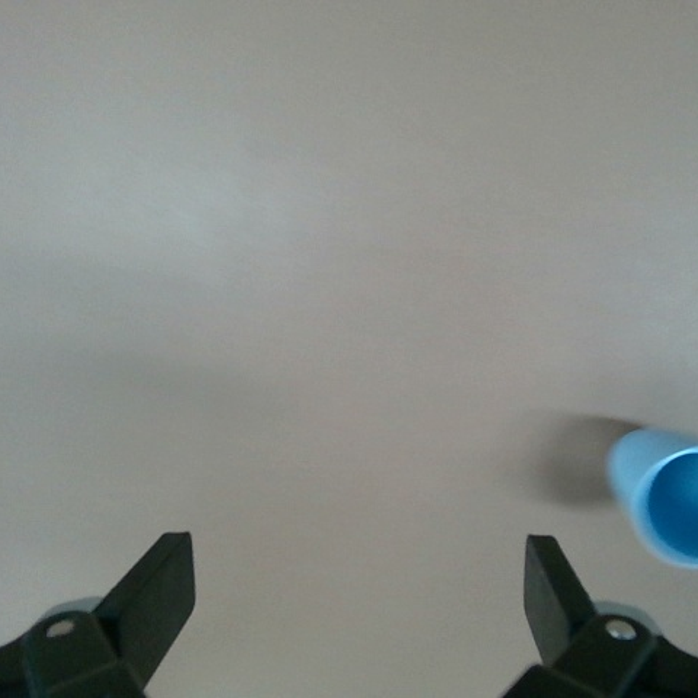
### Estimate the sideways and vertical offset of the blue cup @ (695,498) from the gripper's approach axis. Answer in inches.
Right: 8.9 inches; down: 2.4 inches.

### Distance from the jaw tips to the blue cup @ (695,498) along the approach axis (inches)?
Approximately 9.1 inches.

